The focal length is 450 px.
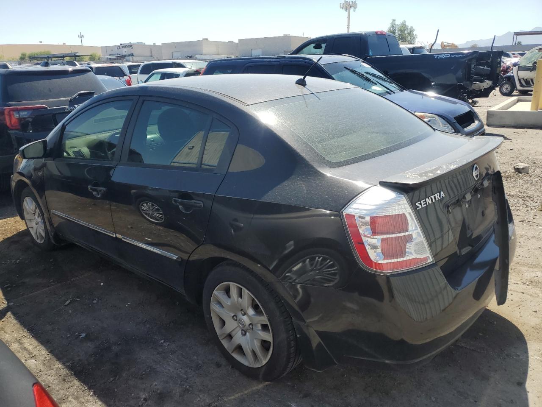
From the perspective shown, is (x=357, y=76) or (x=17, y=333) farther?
(x=357, y=76)

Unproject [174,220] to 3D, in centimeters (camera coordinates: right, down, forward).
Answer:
(-61, 11, 288)

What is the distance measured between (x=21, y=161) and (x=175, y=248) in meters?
2.73

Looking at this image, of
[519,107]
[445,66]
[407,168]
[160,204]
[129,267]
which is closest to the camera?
[407,168]

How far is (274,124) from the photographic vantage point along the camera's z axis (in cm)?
261

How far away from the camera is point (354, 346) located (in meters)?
2.23

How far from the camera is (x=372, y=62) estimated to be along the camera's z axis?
10242mm

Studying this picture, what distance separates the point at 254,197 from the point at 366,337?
91 centimetres

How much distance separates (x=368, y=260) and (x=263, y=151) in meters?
0.85

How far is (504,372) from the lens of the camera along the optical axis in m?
2.68

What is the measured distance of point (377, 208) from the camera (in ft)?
6.87

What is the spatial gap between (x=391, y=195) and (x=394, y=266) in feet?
1.08

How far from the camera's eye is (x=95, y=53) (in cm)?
6419

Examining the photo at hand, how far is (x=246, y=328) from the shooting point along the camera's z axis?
2.66m

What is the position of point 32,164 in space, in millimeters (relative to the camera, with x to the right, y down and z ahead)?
(-2315, -381, 4383)

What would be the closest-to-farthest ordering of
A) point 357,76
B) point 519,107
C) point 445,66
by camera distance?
point 357,76, point 445,66, point 519,107

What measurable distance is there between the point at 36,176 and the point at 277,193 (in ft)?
9.84

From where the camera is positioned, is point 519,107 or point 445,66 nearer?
point 445,66

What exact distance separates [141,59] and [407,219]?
65293mm

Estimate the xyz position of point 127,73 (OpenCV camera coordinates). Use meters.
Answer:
(-5.39, -4.88, 16.95)

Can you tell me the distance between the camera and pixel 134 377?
284 cm

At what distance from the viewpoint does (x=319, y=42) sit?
10.9 m
